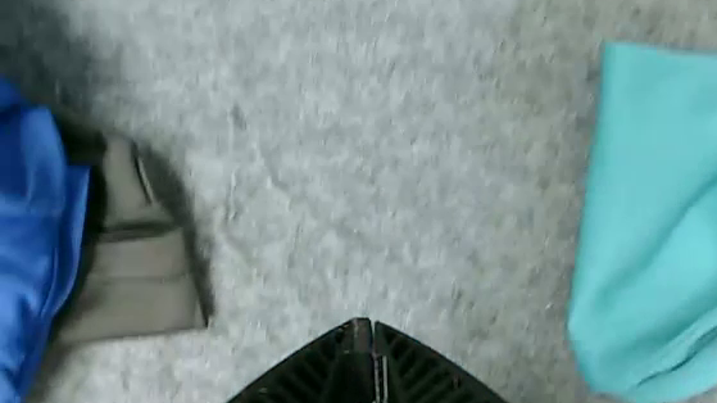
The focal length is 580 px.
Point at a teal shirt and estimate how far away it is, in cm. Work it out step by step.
Location: (707, 236)
Edges: (694, 53), (694, 394)
Apparent span = 394 - 53 = 341 px
True span ≈ 13.1 cm
Distance from the camera = focal length × true span / apparent span = 580 × 13.1 / 341 = 22.3 cm
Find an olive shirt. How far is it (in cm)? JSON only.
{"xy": [130, 280], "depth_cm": 22.3}
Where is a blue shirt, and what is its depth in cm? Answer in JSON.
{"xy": [26, 261], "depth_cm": 19.4}
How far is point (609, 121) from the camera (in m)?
0.216
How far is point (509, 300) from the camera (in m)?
0.241
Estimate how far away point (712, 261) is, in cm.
23.0
